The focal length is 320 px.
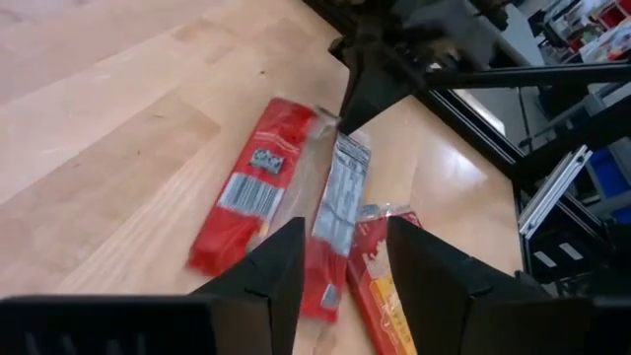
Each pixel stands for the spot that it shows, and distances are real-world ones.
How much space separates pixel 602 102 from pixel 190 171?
12.036 ft

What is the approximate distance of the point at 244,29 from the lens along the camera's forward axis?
13.33 inches

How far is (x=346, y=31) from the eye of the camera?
1.466 ft

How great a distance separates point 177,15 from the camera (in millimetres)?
295

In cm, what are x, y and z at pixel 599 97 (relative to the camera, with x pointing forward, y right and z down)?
(282.2, 251.7, -74.7)

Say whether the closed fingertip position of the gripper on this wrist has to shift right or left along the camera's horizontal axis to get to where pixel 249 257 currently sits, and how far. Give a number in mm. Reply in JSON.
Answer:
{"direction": "left", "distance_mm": 26}

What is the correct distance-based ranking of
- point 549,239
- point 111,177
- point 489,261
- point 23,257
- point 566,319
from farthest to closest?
1. point 549,239
2. point 489,261
3. point 111,177
4. point 23,257
5. point 566,319

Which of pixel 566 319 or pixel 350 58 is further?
pixel 350 58

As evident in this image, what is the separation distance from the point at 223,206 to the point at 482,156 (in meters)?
0.43

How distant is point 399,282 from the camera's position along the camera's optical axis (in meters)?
0.09

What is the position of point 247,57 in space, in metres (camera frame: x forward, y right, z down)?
(0.317, -0.070, -0.123)

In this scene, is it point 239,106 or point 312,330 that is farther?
point 239,106

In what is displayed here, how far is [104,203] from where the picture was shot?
0.595ft

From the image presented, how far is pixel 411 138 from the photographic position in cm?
40.5

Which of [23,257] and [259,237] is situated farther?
[259,237]

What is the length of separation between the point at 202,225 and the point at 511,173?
483 mm

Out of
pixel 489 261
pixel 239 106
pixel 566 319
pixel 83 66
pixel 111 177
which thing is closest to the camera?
pixel 566 319

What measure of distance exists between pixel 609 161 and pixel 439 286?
322.0 centimetres

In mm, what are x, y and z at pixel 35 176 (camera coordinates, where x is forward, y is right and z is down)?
(171, -153, -3)

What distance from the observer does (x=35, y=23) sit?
216 millimetres

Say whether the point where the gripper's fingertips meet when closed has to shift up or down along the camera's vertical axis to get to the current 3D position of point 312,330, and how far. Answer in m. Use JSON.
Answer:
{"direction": "down", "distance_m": 0.079}

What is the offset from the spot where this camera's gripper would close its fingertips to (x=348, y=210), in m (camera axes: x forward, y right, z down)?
(0.140, 0.014, 0.004)

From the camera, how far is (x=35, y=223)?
160 mm

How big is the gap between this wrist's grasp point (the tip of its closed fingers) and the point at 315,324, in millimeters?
127

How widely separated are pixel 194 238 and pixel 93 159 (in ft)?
0.25

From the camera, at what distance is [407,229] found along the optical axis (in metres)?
0.09

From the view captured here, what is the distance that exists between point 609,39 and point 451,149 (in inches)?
168.93
